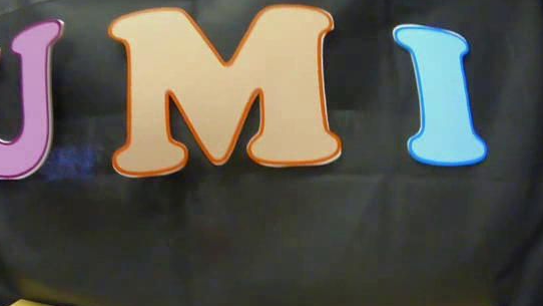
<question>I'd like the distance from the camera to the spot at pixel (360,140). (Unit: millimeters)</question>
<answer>It's roughly 507 mm from the lens.</answer>
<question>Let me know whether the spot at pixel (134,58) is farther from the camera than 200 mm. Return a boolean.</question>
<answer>true</answer>
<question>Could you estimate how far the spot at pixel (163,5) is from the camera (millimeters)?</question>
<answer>I'd say 487 mm.</answer>
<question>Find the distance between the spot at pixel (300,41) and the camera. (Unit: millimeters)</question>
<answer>The spot at pixel (300,41) sits about 509 mm away.</answer>
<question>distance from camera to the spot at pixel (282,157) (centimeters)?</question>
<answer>The camera is 50 cm from the spot at pixel (282,157).</answer>
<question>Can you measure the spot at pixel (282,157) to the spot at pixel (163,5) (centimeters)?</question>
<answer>36 cm or so.</answer>
